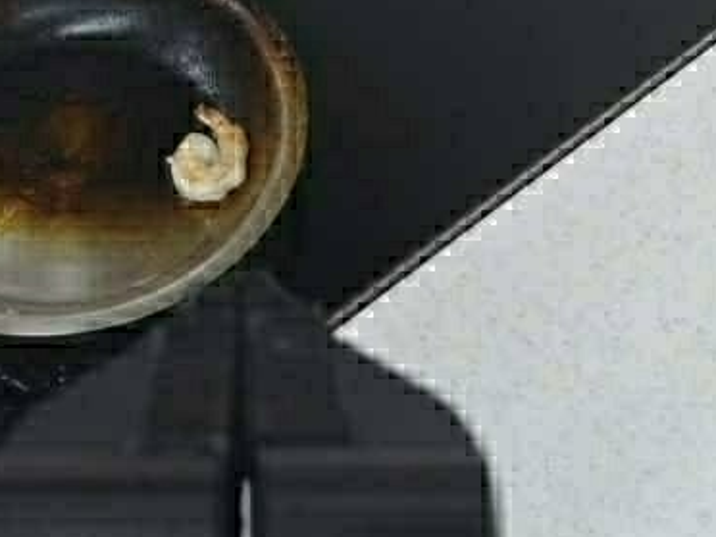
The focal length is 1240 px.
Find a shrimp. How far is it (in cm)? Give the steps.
Location: (206, 164)
Edges: (189, 198), (232, 123)
Size in pixels = √((232 − 189)² + (198 − 123)²) = 86 px
Actual size ≈ 3.7 cm
Distance = focal length × actual size / size in pixels = 1240 × 3.7 / 86 = 53.3 cm
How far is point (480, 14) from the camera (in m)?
0.57
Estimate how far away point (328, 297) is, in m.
0.50
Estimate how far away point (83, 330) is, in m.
0.47
